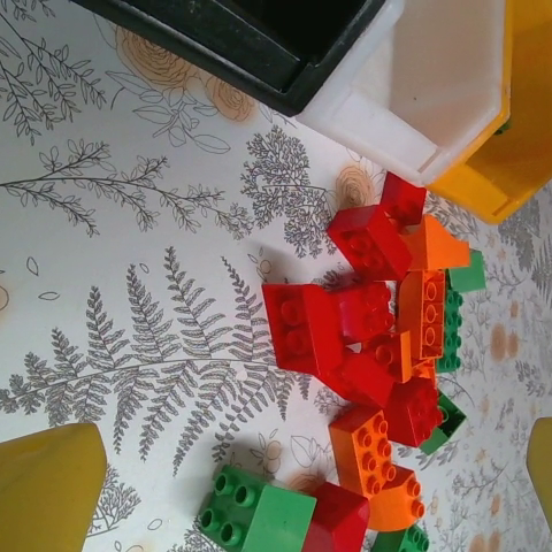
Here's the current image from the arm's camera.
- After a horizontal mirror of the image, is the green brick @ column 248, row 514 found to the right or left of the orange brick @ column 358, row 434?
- Right.
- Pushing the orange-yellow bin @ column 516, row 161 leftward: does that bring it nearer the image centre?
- Yes.
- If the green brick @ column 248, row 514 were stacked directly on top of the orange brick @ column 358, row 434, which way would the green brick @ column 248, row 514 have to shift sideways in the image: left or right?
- Right.
